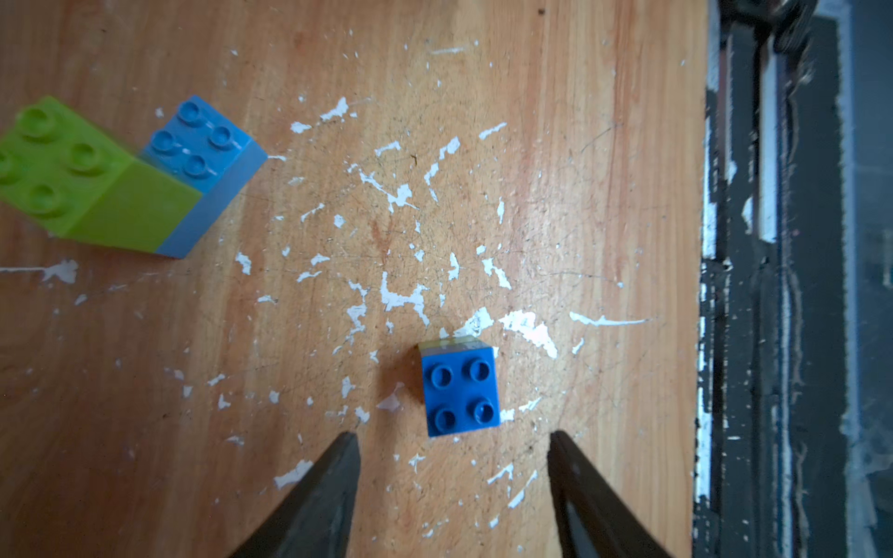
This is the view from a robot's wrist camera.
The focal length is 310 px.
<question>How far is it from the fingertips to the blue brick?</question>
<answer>0.037 metres.</answer>
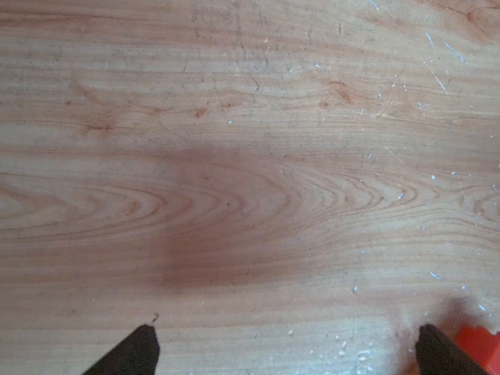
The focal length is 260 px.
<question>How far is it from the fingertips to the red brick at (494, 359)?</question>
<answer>0.139 metres.</answer>
